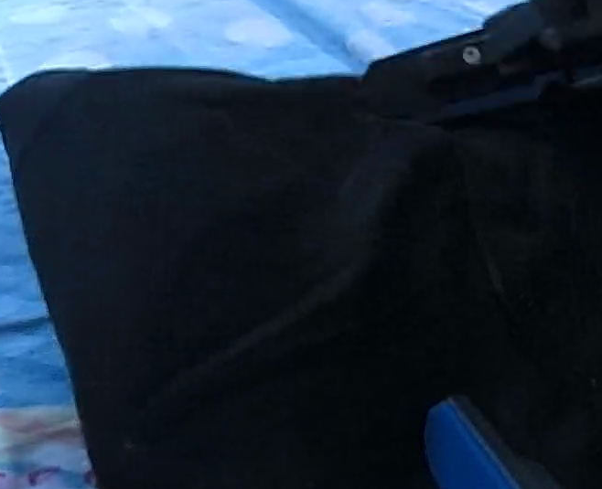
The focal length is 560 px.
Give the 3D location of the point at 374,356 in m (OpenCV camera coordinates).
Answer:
(0.016, 0.023, 0.115)

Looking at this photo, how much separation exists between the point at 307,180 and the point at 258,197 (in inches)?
0.53

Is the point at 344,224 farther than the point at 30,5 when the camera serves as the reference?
No

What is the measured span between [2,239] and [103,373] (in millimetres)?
64

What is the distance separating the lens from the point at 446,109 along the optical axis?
15.4 centimetres

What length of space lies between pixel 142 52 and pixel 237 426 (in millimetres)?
181

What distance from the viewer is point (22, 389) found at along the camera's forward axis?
0.390ft

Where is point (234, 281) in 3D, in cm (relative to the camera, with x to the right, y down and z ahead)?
(-1.4, 0.8, 11.8)

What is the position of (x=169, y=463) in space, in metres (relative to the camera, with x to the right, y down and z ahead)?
(-0.025, 0.045, 0.106)

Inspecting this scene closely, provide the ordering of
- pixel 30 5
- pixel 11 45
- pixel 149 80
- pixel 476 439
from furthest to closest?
pixel 30 5, pixel 11 45, pixel 149 80, pixel 476 439

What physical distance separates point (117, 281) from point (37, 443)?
4.3 cm

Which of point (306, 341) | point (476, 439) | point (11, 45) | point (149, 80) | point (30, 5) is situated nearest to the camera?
point (476, 439)

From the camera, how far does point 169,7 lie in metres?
0.266

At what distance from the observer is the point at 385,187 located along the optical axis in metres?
0.130

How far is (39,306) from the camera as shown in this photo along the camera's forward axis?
135mm

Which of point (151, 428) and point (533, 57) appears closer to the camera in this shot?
point (151, 428)

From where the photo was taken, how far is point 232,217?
0.124 meters

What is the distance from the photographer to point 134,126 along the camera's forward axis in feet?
0.441

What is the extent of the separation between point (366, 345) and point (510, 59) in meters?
0.083

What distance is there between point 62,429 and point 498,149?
0.134m

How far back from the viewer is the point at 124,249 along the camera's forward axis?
0.120m

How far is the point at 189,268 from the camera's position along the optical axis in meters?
0.118

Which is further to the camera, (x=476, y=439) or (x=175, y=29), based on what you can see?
(x=175, y=29)
